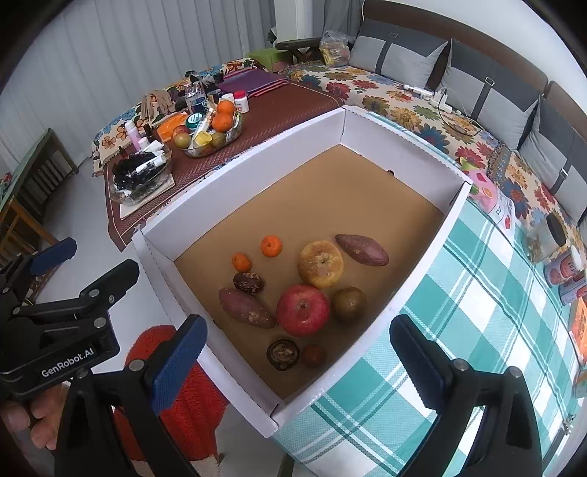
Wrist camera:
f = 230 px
The physical width of the red apple @ 303,310 comes out to 2.5 in.
The estimated distance from the red apple @ 303,310 to the white box @ 257,397 is 4.6 in.
For the yellow apple @ 320,263 versus the white box, closer to the camera is the white box.
The red apple @ 303,310 lies at roughly 10.5 in from the camera.
